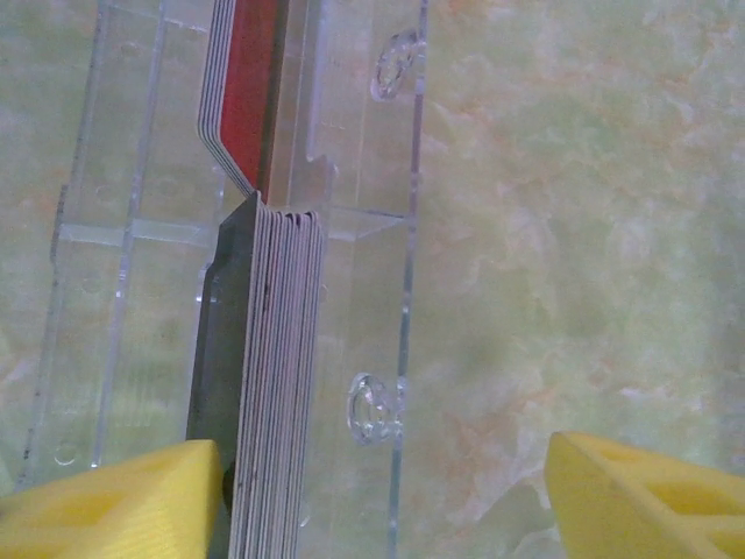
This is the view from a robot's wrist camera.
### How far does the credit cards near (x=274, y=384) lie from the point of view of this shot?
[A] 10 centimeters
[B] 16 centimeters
[A] 10 centimeters

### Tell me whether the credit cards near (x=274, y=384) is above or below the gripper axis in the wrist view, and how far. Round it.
Up: 1 centimeter

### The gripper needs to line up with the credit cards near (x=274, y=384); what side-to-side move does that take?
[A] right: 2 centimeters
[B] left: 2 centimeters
[B] left: 2 centimeters

